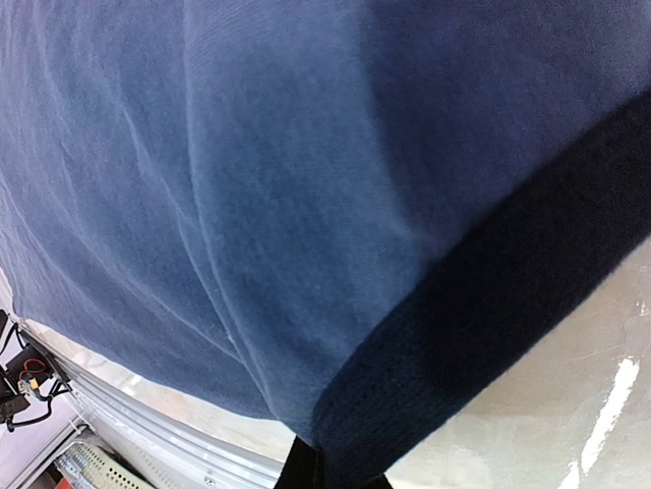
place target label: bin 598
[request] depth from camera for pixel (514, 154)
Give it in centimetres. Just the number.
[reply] 5.0
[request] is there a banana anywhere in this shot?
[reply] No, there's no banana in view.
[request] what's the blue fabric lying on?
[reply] a pale, shiny surface
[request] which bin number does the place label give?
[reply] bin 598
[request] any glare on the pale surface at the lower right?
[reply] Yes, there's a bright white streak of reflected light on it.
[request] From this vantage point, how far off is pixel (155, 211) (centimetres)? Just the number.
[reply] 9.8
